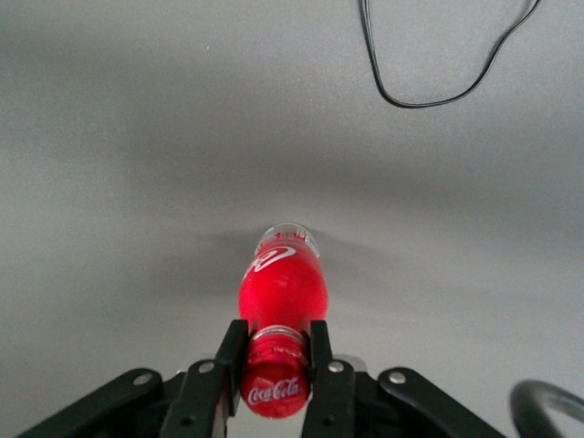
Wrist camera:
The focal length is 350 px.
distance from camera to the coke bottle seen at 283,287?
17.0 centimeters
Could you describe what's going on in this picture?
A black two-fingered gripper reaches in from the bottom of the view, with its fingers on either side of the capped end of a red Coca-Cola bottle. The bottle is against a plain grey surface. A thin dark cable curves in from the top right, and a thicker dark curved piece shows at the lower right.
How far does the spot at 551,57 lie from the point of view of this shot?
27.8 centimeters
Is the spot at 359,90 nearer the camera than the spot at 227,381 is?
nope
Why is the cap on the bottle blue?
It isn't blue; the cap is red.
